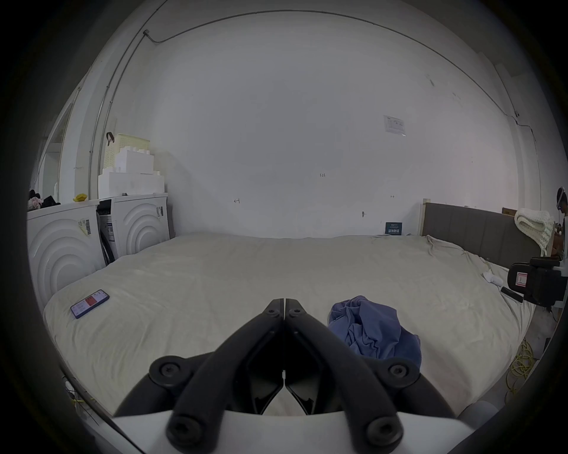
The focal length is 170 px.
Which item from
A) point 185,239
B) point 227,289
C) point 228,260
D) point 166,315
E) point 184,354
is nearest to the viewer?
point 184,354

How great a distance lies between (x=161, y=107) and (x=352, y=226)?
213.7cm

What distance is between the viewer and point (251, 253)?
2.773ft

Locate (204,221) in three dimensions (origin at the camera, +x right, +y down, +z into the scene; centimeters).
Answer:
(-65.7, -5.0, 128.1)

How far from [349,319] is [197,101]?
69.81 inches

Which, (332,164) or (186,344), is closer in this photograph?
(186,344)

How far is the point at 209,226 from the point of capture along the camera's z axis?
1287 millimetres

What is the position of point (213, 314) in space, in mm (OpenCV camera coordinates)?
(-182, 225, 370)

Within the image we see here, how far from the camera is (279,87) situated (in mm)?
1048

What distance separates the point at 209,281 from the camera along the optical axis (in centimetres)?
52.7

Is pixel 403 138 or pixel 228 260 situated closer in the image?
pixel 228 260

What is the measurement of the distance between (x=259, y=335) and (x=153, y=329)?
411 millimetres

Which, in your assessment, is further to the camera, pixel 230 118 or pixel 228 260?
pixel 230 118

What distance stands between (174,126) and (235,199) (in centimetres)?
95.9

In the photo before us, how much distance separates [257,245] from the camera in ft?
3.22

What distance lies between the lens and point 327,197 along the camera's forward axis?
1210 mm

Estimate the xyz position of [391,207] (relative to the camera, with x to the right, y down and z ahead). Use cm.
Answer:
(88.3, -16.5, 119.8)

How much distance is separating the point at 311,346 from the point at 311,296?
44.7cm

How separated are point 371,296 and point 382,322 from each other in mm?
263

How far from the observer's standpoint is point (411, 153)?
3.603ft

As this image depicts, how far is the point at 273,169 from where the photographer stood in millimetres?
1187

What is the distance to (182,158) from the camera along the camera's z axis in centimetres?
118.8

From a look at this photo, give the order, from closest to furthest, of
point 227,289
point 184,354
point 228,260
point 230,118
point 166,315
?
1. point 184,354
2. point 166,315
3. point 227,289
4. point 228,260
5. point 230,118
